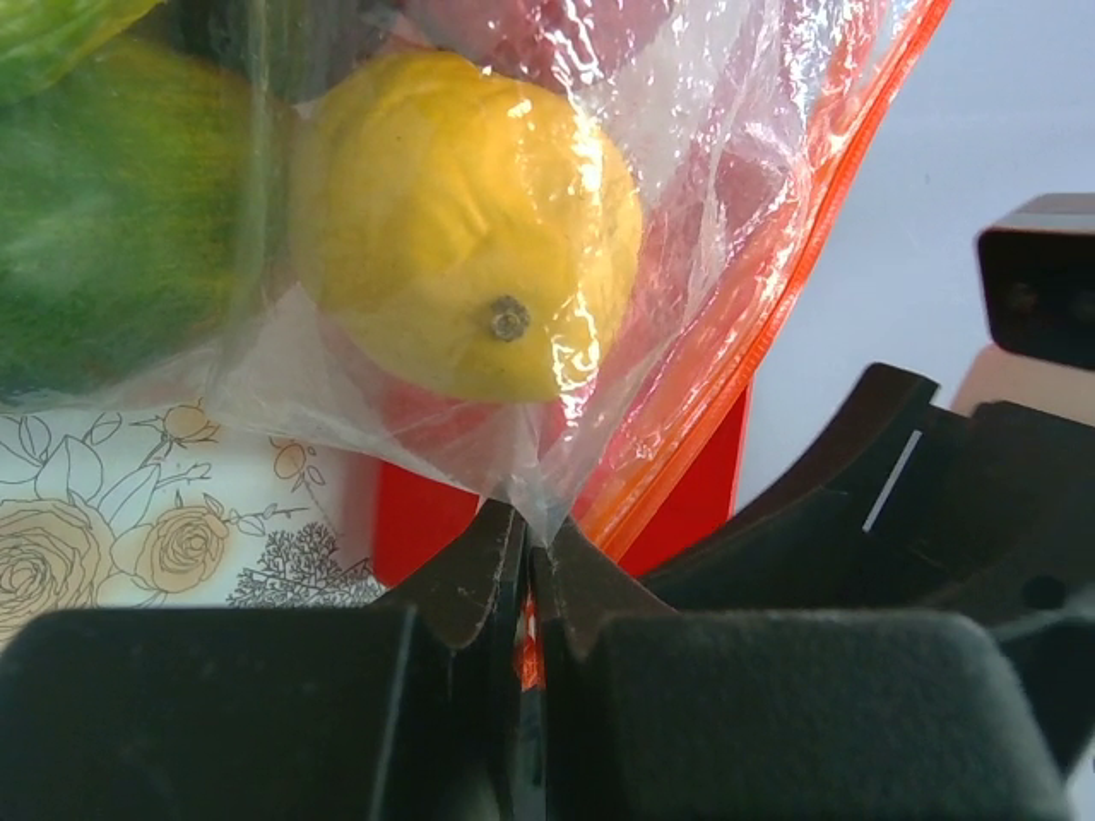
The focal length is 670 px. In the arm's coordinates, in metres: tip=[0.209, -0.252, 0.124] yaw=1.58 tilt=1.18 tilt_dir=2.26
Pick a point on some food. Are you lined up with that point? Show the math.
Food: at (466, 226)
Going straight down, the gripper lands at: (215, 434)
Offset right in the image ≈ -0.044 m, after correcting for the viewing angle (in raw pixels, the point is right of the landing spot)
Offset up in the image ≈ 0.056 m
Image right, in the arm's axes = (cos(yaw), sin(yaw)) = (cos(1.58), sin(1.58)) = (-0.009, 1.000)
Image up, in the arm's axes = (-sin(yaw), cos(yaw)) = (-1.000, -0.009)
Move = offset right × image right + offset up × image up = -0.044 × (-0.009, 1.000) + 0.056 × (-1.000, -0.009) = (-0.056, -0.045) m
Target = tip + move = (0.209, -0.252) + (-0.056, -0.045) = (0.153, -0.297) m
Length of the move = √((-0.056)² + (-0.045)²) = 0.072 m
Lined up (within 0.02 m)? 0.072 ≥ 0.02, so no
